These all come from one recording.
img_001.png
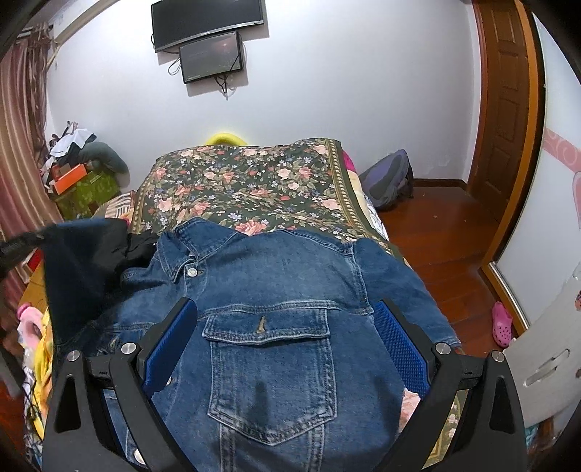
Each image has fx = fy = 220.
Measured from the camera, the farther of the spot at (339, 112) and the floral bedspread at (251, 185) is the spot at (339, 112).
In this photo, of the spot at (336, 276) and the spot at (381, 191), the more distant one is the spot at (381, 191).
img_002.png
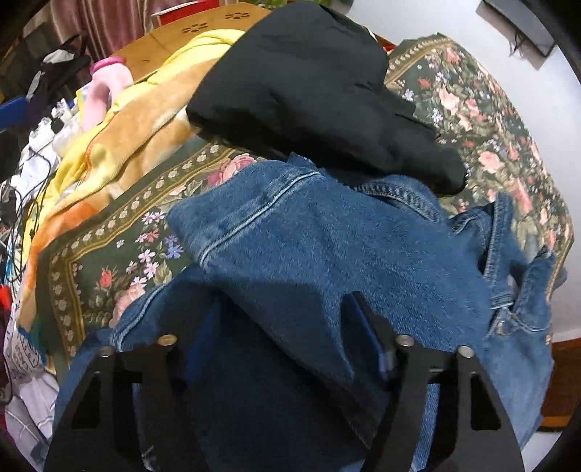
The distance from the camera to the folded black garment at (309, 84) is 15 cm.
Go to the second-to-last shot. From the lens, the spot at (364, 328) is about 22 cm away.
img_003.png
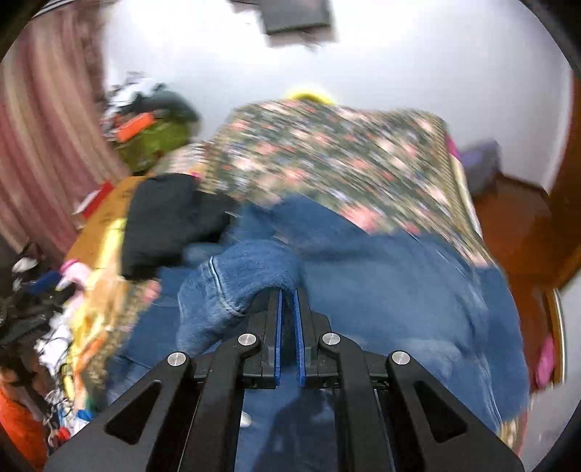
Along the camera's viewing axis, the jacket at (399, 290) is 21 cm out.
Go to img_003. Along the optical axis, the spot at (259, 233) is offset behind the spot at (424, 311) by 14 cm.
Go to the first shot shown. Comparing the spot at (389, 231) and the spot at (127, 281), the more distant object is the spot at (389, 231).
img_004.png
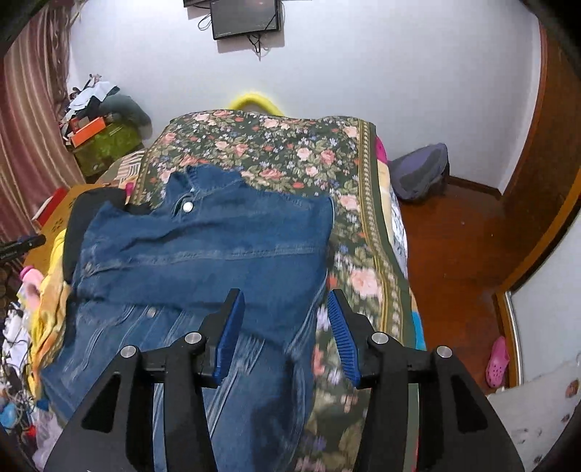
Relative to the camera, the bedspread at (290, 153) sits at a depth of 60 cm.
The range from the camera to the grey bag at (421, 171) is 108 cm.
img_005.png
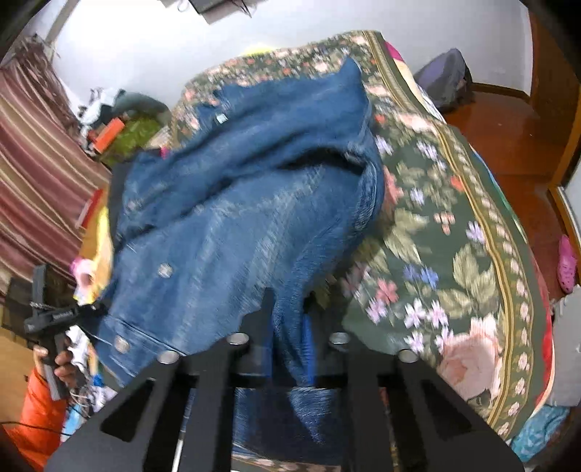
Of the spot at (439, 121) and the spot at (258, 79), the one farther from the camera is the spot at (258, 79).
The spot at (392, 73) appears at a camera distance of 42 cm.
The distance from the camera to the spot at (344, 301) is 14 cm.
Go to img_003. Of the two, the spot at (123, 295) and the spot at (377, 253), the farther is the spot at (123, 295).
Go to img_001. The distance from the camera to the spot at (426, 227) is 123 cm.
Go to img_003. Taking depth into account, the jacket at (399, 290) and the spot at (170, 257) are 36 cm apart.
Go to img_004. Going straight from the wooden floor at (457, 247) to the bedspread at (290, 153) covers 107 cm.
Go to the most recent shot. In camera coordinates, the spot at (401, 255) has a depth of 14 cm.
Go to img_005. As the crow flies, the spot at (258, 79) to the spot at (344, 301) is 69 cm.
